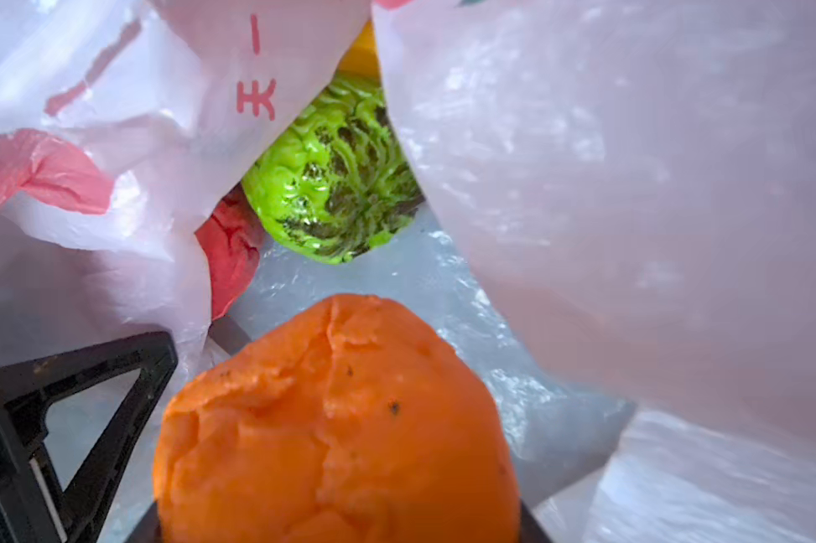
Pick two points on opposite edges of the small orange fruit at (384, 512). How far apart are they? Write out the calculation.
Physical size ≈ 5.4 cm
Opposite edges: (158, 512), (519, 512)
Size in pixels = 519 - 158 = 361 px
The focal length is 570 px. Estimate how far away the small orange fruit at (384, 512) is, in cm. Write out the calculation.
Distance = focal length * physical size / size in pixels = 570 * 5.4 / 361 = 8.5 cm
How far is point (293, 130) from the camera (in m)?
0.196
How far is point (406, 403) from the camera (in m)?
0.085
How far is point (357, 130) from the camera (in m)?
0.194
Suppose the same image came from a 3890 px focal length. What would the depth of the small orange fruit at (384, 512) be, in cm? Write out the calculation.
Distance = focal length * physical size / size in pixels = 3890 * 5.4 / 361 = 58.2 cm
